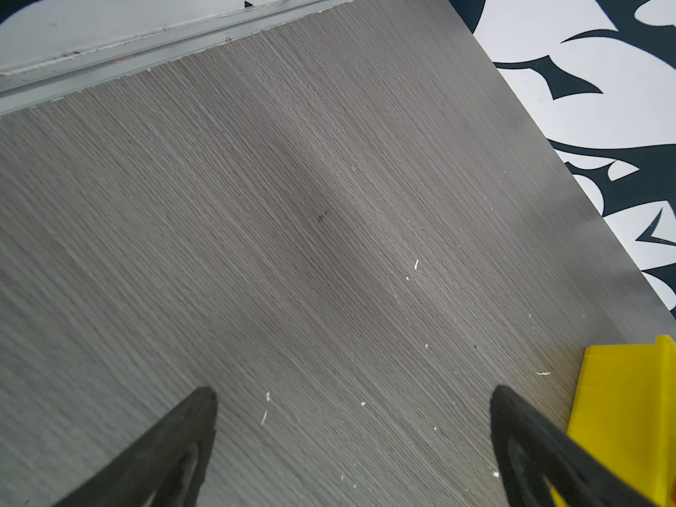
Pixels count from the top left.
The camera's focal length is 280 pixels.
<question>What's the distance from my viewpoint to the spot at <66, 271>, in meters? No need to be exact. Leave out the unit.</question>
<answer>0.15</answer>
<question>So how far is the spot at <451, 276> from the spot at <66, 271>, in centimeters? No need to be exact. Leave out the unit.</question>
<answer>29</answer>
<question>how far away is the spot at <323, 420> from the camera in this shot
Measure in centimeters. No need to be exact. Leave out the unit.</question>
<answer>19</answer>
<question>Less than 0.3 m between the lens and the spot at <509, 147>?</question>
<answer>no</answer>
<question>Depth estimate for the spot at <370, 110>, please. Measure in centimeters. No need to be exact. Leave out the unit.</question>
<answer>30</answer>
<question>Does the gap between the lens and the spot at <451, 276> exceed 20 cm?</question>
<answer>yes</answer>
